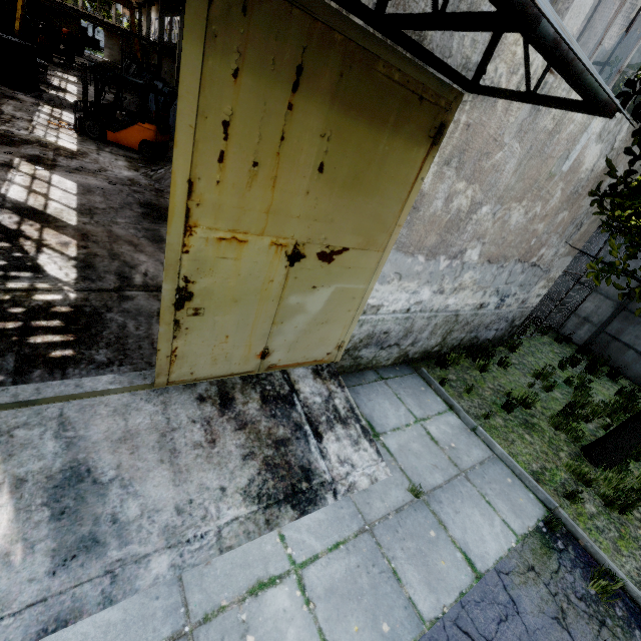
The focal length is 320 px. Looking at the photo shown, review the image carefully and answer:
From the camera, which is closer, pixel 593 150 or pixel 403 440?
pixel 403 440

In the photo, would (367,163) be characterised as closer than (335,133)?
No

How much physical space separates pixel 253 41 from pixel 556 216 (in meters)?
6.45

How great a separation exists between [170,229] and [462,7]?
133 inches

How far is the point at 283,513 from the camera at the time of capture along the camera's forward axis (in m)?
3.56

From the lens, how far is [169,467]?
3396mm

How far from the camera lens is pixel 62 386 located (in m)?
3.53

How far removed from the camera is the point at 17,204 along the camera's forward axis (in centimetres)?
632

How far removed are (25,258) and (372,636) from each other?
267 inches

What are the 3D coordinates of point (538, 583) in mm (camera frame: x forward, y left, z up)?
(3877, -2635, -3180)

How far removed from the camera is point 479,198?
478 centimetres

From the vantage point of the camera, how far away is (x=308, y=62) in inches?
103

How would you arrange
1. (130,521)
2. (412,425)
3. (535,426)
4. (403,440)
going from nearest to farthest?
(130,521)
(403,440)
(412,425)
(535,426)

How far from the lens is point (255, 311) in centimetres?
394

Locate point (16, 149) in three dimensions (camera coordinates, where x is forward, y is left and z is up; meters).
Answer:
(8.60, 8.16, 4.58)

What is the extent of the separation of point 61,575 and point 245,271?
119 inches

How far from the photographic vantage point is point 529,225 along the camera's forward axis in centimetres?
598

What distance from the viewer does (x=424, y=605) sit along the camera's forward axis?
10.8 ft

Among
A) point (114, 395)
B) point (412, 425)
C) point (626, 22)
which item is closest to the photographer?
point (114, 395)

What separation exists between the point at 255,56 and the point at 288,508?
428 cm

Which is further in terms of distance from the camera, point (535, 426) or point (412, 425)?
point (535, 426)

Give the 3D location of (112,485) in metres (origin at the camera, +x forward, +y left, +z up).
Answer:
(3.09, 2.00, -1.59)

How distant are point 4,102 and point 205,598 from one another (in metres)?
17.6
